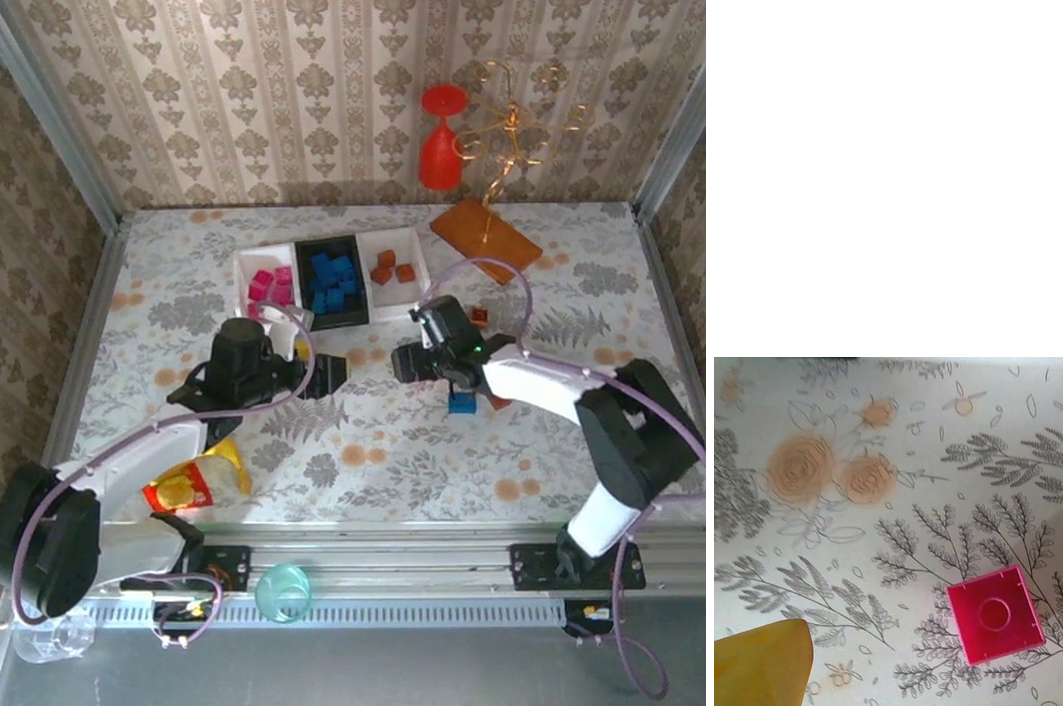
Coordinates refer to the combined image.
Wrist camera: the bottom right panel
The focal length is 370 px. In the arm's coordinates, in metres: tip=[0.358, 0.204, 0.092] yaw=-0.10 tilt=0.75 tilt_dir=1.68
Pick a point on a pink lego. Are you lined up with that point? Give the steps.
Pink lego: pixel (995, 614)
Spot straight below the gripper: (973, 624)
Gap right in the picture ≈ 0.009 m
Gap up in the picture ≈ 0.004 m
Picture right, in the arm's axes = (cos(yaw), sin(yaw)) = (cos(-0.10), sin(-0.10)) = (0.995, -0.100)
Picture up, in the arm's axes = (-sin(yaw), cos(yaw)) = (0.100, 0.995)
Move = gap right × picture right + gap up × picture up = 0.009 × (0.995, -0.100) + 0.004 × (0.100, 0.995) = (0.009, 0.003) m
Goal = tip + move = (0.358, 0.204) + (0.009, 0.003) = (0.367, 0.207) m
Distance to move = √(0.009² + 0.003²) = 0.009 m
Lined up (within 0.02 m)? 0.009 < 0.02, so yes
